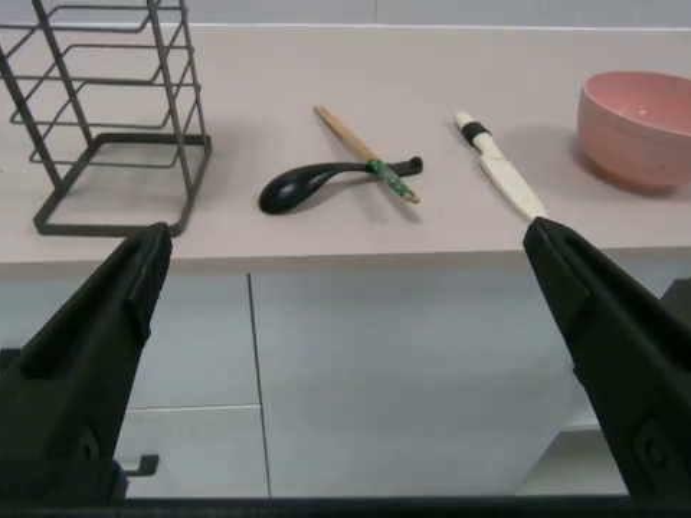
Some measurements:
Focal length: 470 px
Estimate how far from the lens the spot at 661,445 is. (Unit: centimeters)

8 cm.

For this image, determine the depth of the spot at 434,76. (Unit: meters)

0.66 m.

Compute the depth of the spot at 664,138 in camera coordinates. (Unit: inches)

16 in.

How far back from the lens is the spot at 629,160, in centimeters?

43 cm.

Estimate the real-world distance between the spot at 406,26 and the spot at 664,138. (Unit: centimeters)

56 cm.

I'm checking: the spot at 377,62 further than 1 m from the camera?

No.

